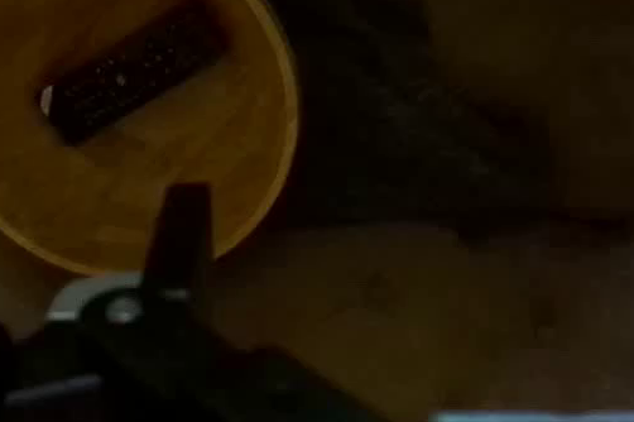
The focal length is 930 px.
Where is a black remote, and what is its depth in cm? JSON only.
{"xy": [177, 43], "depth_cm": 76.4}
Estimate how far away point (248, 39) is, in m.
0.733
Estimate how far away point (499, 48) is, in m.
0.831
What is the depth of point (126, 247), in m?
0.738
